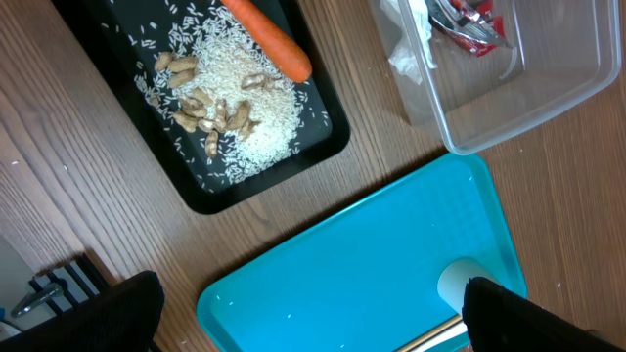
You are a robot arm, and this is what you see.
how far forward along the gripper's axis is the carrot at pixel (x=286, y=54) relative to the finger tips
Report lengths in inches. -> 10.2 inches.
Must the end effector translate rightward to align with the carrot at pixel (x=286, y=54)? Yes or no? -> No.
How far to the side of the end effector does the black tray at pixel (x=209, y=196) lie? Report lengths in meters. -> Left: 0.118 meters.
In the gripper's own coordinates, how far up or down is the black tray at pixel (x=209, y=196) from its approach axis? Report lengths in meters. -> Down: 0.105 meters.
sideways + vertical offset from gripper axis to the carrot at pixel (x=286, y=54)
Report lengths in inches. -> Left: 1.1 inches / up: 1.7 inches.
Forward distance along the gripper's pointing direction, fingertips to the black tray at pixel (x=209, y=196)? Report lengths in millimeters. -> 242 millimeters.
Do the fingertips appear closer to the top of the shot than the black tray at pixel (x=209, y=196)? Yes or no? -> No.
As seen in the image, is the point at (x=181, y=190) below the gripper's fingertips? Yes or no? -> No.
